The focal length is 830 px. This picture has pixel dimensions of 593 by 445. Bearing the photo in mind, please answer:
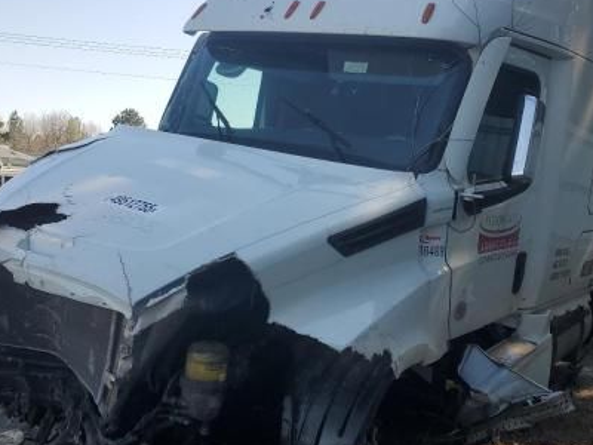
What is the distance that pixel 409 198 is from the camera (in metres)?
4.35

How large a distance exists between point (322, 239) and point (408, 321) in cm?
67

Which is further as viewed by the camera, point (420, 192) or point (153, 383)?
point (420, 192)

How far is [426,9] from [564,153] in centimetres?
174

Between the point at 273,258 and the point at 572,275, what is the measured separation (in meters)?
3.63

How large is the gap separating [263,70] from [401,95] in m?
1.00

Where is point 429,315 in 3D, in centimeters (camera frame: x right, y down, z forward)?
(71, 49, 442)

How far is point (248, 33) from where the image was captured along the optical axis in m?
5.57

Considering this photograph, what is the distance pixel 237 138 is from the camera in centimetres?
513

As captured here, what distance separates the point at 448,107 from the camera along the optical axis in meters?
4.72

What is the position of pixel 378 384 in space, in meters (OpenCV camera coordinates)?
(0.39, 0.76, 3.88)

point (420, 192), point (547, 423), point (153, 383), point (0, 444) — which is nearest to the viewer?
point (153, 383)

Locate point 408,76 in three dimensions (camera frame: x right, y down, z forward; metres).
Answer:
(0.66, -0.86, 4.88)

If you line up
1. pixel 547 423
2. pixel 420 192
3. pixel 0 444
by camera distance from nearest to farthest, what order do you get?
1. pixel 420 192
2. pixel 0 444
3. pixel 547 423

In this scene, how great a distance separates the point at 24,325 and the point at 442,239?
226 cm

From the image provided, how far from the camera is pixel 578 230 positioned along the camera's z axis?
645 cm

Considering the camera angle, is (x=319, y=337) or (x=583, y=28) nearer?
(x=319, y=337)

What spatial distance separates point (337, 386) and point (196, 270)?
906 millimetres

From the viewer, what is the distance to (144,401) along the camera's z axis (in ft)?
12.2

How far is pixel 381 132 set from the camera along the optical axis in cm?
476

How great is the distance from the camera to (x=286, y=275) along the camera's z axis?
378cm

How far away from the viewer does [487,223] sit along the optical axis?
5.04 metres

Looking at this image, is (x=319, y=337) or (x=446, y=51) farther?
(x=446, y=51)
